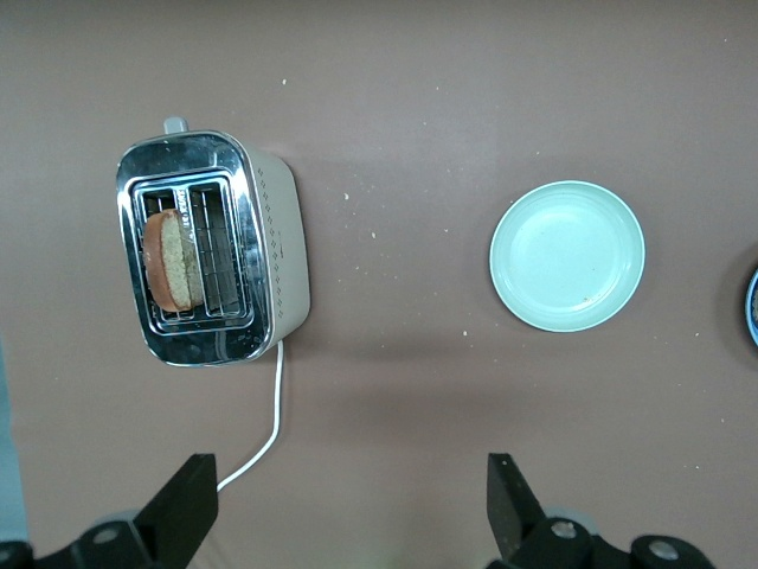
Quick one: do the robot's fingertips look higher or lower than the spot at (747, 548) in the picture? higher
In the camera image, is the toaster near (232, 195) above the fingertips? yes
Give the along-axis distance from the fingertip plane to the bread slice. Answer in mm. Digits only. 289
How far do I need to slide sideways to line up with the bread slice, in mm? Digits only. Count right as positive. -195
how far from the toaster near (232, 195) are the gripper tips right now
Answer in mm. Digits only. 372
